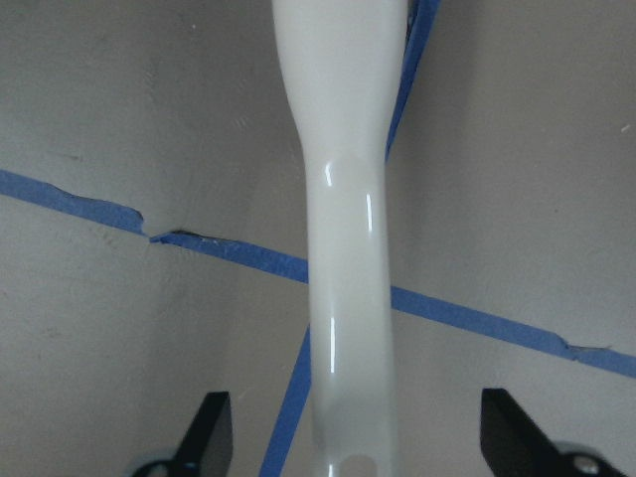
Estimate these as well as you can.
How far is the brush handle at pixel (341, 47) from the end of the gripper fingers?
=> ~11.7 centimetres
